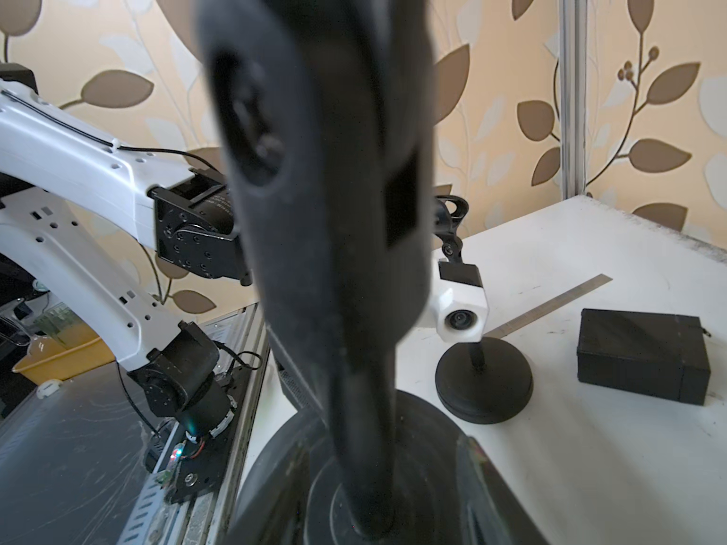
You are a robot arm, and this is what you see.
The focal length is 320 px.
In the pointing direction, the distance still to close between the jaws and the black box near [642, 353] is 184mm.
In the photo, the black box is found to the right of the gripper.
